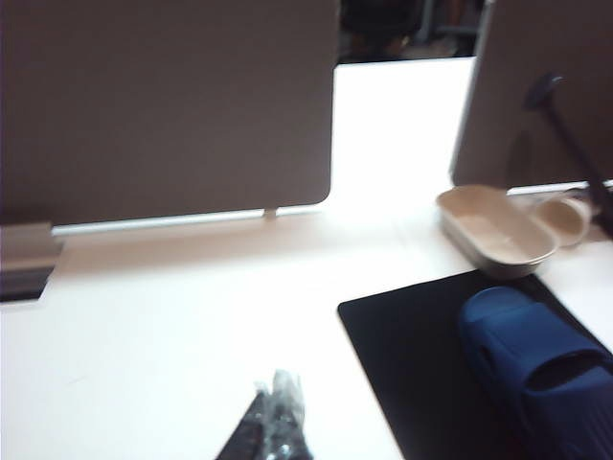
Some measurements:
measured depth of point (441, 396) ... 19 in
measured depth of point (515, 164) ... 28 in
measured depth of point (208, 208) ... 27 in
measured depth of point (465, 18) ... 115 in
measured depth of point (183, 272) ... 25 in
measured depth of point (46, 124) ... 23 in
